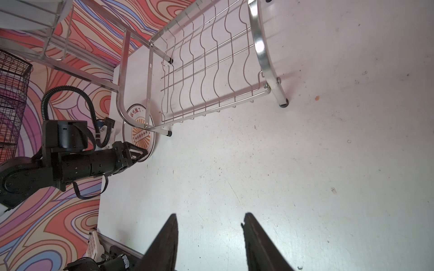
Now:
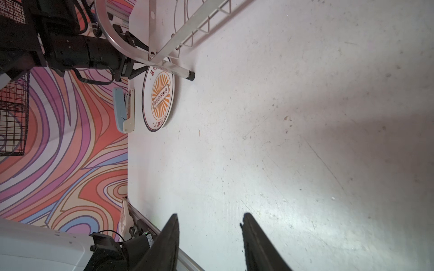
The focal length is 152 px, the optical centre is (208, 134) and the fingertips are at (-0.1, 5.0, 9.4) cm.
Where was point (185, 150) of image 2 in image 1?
[162, 183]
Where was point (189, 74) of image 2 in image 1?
[168, 132]
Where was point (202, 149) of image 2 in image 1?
[175, 183]
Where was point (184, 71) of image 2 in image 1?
[164, 131]
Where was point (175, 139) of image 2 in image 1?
[154, 175]
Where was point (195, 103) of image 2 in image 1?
[171, 152]
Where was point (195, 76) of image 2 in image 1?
[172, 134]
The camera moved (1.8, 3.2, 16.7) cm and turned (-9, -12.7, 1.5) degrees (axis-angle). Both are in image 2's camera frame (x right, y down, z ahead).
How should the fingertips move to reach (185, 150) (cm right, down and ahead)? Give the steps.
In image 1: (162, 183)
Lens distortion: small
With the camera's turn undone = (162, 183) rotated by (9, 12.7, -1.5) degrees = (199, 157)
Parallax in x = 199 - 185 = 14 px
Pixels from centre = 199 - 208 = -9 px
Depth = (focal length · move right - pixels from centre · move ahead) / parallax = (152 · 1.8 - (-9) · 16.7) / 14 = (273.6 - (-150.3)) / 14 = 423.9 / 14 = 30.3 cm
Right of the camera ≈ -4.6 cm
Down from the camera ≈ 3.0 cm
From the fingertips = (right, down, depth) - fingertips = (-4.6, 3.0, 30.3) - (-0.1, 5.0, 9.4) = (-4.5, -2.0, 20.9) cm
Between the fingers? no
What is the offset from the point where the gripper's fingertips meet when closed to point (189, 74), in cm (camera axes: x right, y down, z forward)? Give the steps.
In image 1: (168, 132)
Lens distortion: small, but non-square pixels can throw off triangulation
Depth by eye ≈ 28.0 cm
Right of the camera ≈ -3.4 cm
Down from the camera ≈ -10.5 cm
From the fingertips = (right, down, depth) - fingertips = (-3.4, -10.5, 28.0) - (-0.1, 5.0, 9.4) = (-3.3, -15.5, 18.6) cm
Between the fingers? no
